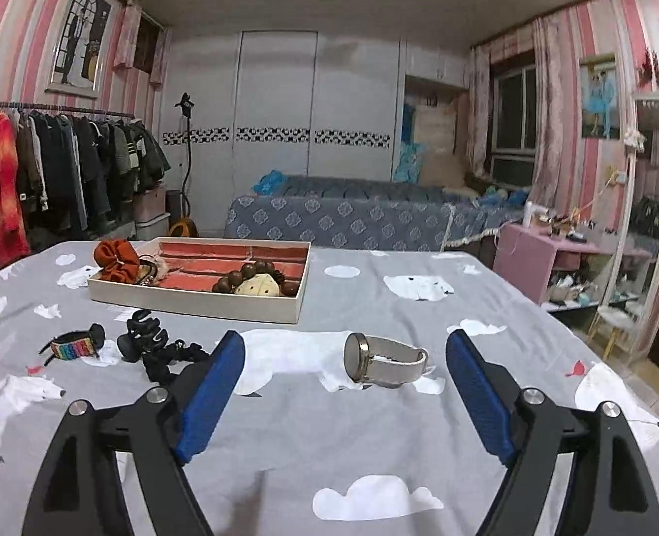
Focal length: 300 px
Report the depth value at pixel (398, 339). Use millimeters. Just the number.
330

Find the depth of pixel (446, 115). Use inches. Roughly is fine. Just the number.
133

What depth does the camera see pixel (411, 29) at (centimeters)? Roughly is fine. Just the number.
278

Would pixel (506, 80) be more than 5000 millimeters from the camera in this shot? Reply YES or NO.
NO

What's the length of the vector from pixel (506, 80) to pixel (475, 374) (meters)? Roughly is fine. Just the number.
3.95

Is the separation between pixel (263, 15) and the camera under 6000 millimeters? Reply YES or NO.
YES

